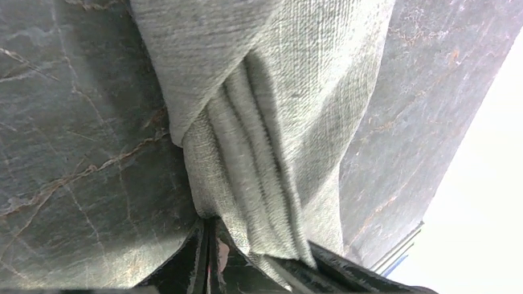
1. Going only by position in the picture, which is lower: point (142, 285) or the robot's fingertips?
Point (142, 285)
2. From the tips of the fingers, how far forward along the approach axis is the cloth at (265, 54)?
Approximately 0.006 meters
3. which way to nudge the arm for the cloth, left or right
Right
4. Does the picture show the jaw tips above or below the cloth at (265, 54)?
Below
